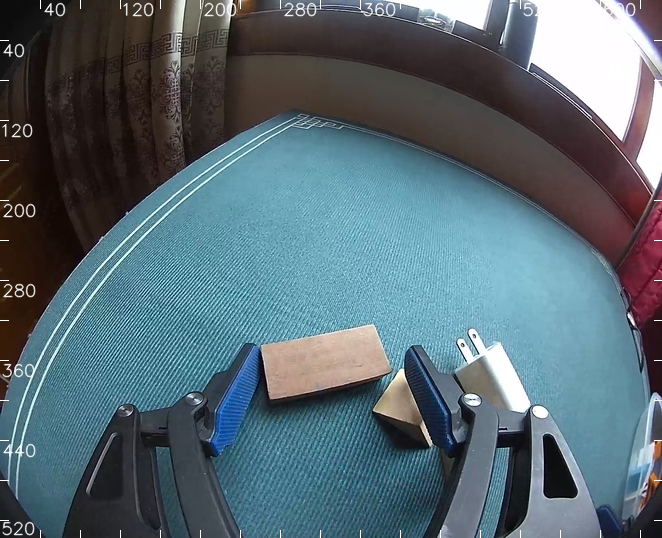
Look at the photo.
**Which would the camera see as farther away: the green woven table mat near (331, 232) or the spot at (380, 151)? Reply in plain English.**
The spot at (380, 151) is further away.

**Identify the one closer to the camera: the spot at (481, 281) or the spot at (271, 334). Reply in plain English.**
Pretty sure it's the spot at (271, 334).

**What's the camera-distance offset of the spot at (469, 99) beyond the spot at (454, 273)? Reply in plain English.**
About 0.135 m.

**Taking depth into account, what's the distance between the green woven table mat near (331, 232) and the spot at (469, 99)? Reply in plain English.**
Roughly 0.404 m in a straight line.

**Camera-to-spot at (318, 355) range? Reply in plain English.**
It's 0.116 m away.

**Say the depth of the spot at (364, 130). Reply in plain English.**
Close to 0.370 m.

